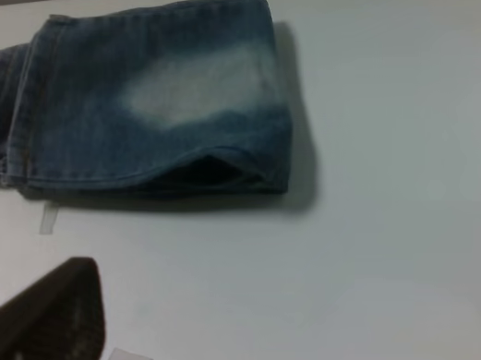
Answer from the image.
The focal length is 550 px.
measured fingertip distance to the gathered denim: 0.41 meters.
